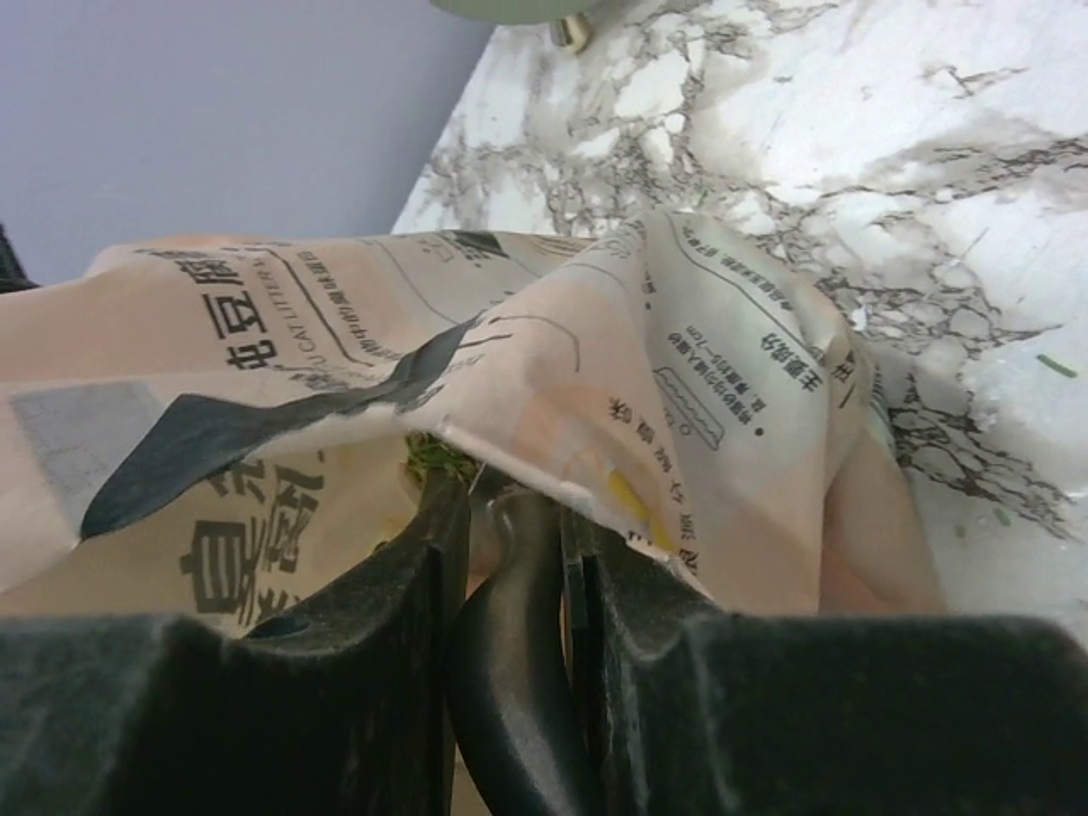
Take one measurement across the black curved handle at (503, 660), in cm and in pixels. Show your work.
Real size ≈ 1.7 cm
Edges: (449, 668), (562, 652)
Size in the image = √((562 − 449)² + (668 − 652)²) = 114 px
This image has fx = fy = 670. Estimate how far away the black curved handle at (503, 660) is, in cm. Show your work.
Distance from the camera = focal length × real size / size in the image = 670 × 1.7 / 114 = 10.0 cm
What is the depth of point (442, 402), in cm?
10.0
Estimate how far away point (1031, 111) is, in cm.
20.5
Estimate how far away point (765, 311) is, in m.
0.18
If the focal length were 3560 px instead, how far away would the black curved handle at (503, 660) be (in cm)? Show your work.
Distance from the camera = focal length × real size / size in the image = 3560 × 1.7 / 114 = 53.1 cm
